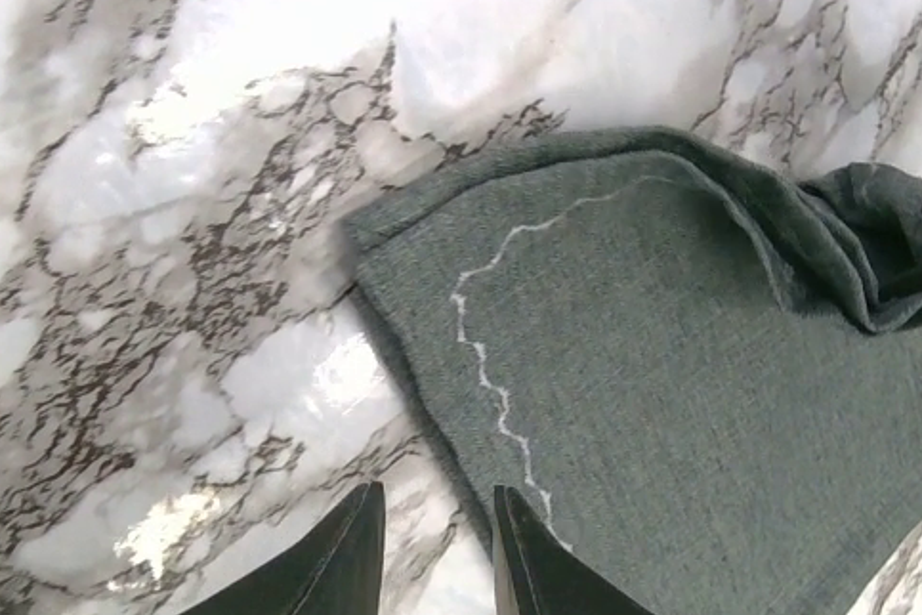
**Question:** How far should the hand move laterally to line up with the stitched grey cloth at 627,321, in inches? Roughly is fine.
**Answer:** 2 inches right

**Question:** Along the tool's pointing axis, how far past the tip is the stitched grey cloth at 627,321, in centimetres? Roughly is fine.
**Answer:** ~10 centimetres

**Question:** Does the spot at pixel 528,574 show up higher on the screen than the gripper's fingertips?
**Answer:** no

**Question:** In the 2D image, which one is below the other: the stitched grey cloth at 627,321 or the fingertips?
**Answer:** the fingertips

